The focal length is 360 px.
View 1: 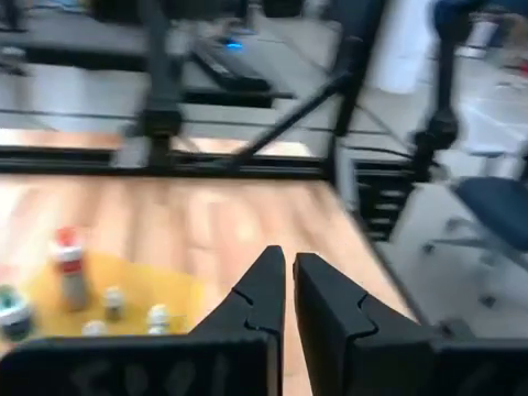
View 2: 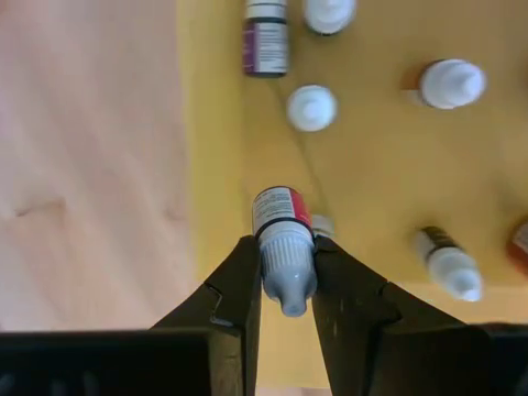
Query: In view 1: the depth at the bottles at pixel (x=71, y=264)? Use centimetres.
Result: 38.9 centimetres
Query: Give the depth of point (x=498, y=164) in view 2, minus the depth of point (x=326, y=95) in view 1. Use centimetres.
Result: -51.1 centimetres
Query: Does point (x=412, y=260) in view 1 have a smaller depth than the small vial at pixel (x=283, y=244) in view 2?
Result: no
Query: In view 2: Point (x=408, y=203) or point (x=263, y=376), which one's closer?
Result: point (x=408, y=203)
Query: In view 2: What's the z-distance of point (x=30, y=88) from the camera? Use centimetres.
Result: 18.2 centimetres
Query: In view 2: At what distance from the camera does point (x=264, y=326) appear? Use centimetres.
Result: 20.9 centimetres
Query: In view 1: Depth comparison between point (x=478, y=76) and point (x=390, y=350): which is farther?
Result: point (x=478, y=76)
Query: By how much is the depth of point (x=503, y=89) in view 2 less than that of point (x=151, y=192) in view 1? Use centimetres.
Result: 49.8 centimetres
